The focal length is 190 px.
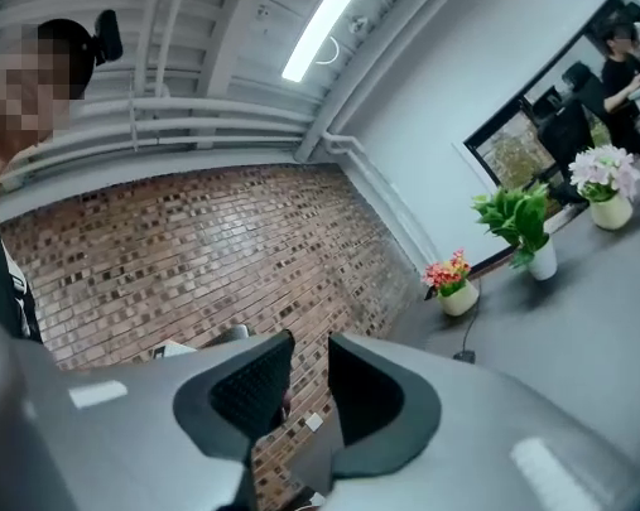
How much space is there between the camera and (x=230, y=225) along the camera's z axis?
1310mm

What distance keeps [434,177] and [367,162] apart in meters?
0.834

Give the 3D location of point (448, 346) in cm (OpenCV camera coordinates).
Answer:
(37.6, 26.9, 48.3)

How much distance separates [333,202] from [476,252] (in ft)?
5.896

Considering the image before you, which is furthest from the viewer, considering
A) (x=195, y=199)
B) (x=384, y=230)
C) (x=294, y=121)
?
(x=384, y=230)

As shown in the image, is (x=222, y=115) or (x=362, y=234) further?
(x=362, y=234)

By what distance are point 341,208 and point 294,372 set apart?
168.7cm

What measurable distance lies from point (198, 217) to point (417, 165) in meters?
2.357

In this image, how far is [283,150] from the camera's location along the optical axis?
209.8 centimetres

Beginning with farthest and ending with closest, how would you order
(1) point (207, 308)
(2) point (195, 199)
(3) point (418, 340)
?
(2) point (195, 199)
(1) point (207, 308)
(3) point (418, 340)

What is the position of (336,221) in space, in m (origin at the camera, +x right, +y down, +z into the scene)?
(0.174, -0.357, 1.982)

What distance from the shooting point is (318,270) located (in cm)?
155.9

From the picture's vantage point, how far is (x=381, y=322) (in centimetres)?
166.3

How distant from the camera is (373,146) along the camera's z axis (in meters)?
2.298

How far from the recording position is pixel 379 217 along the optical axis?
2504 millimetres

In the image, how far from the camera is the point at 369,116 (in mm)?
2154

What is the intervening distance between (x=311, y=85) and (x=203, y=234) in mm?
2119

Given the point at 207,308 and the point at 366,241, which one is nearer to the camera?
the point at 207,308

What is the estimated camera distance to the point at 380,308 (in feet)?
5.677

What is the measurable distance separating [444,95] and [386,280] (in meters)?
2.193

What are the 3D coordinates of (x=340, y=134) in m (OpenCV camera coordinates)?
(0.280, -1.576, 2.219)

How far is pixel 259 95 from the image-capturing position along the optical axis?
157.3 centimetres

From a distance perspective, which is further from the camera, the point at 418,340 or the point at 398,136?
the point at 398,136
